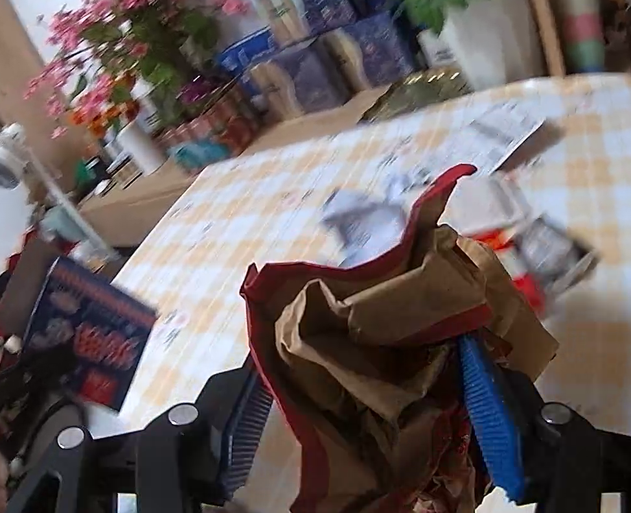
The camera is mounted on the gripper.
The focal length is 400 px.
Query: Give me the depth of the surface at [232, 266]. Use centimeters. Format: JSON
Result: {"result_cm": 52.6}
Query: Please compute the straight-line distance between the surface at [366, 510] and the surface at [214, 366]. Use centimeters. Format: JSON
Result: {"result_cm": 34.0}
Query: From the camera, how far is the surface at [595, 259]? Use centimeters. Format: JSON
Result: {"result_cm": 26.5}
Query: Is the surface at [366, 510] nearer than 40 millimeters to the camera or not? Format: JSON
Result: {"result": false}
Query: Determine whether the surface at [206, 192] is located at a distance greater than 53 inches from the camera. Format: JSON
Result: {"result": false}
